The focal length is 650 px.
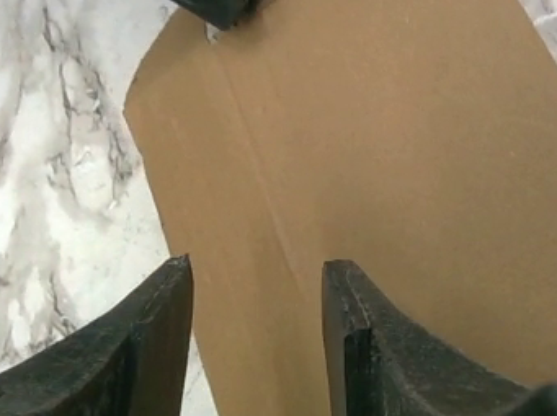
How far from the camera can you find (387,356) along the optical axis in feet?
0.288

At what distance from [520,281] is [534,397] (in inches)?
5.30

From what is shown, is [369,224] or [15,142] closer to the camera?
[369,224]

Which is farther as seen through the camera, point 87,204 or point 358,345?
point 87,204

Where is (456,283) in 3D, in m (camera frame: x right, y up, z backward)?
(0.048, -0.020, -0.172)

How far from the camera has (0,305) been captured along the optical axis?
0.337 meters

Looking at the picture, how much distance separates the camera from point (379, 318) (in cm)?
10.4

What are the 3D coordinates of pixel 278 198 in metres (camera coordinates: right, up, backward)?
(0.000, 0.003, -0.202)

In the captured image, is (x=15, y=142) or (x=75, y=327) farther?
(x=15, y=142)

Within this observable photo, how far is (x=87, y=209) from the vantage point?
31.7 centimetres

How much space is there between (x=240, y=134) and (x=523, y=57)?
0.090m

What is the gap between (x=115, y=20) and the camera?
1.075 feet

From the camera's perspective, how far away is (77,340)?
3.79 inches

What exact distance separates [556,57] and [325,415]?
0.141m

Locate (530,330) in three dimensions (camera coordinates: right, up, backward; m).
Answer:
(0.063, -0.031, -0.161)

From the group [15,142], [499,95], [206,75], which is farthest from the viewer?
[15,142]

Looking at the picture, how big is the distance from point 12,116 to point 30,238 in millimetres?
73

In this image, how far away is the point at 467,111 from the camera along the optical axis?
176 millimetres

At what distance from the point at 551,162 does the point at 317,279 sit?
73mm

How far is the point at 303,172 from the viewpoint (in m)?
0.199

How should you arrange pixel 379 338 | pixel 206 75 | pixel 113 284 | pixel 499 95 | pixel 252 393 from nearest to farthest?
pixel 379 338
pixel 499 95
pixel 252 393
pixel 206 75
pixel 113 284

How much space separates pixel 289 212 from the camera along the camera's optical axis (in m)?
0.199

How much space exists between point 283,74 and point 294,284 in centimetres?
6.8
